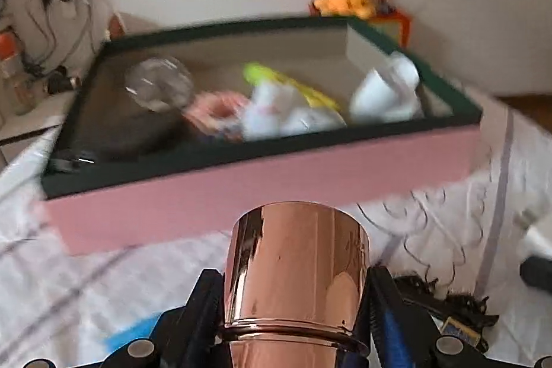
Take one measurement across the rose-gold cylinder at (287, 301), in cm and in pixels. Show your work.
Physical span: about 3.6 cm
Edge pixels: (224, 296), (360, 308)
Apparent span = sqrt((360 - 224)^2 + (308 - 296)^2) = 137 px
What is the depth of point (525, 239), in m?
0.170
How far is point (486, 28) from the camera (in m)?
1.487
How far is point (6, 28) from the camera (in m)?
0.869
